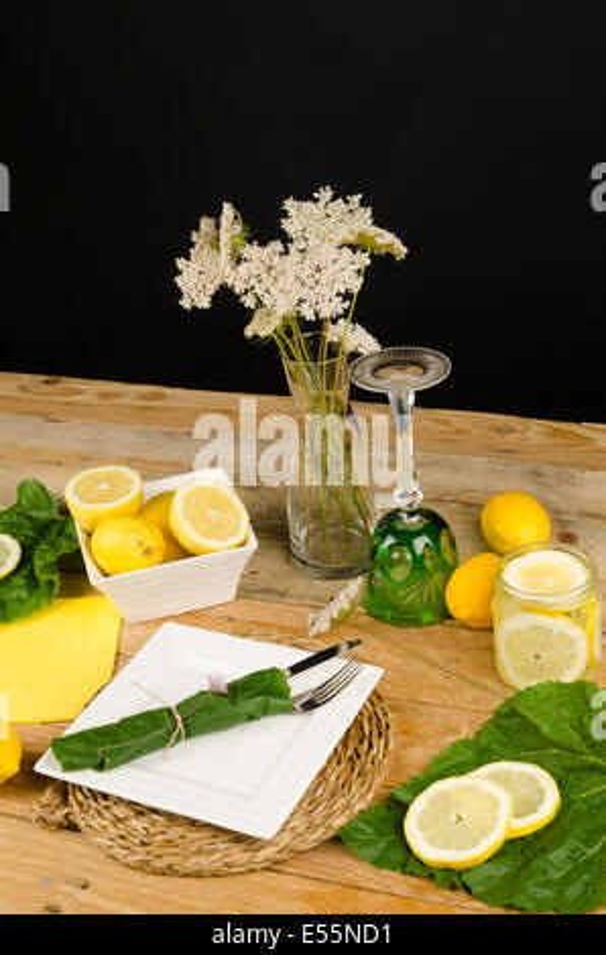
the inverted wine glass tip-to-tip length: 22 cm
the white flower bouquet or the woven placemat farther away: The white flower bouquet
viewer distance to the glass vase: 160 cm
